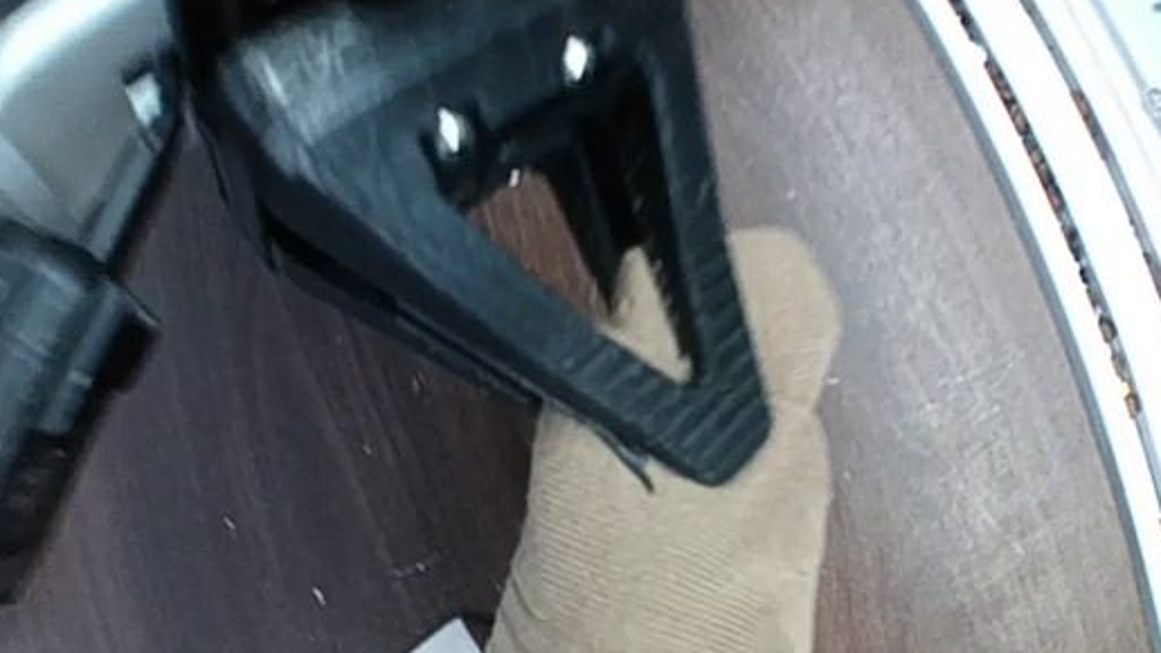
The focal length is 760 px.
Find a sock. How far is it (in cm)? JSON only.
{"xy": [660, 629], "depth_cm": 9.9}
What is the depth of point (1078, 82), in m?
0.244
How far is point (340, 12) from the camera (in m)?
0.078
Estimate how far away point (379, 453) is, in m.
0.260
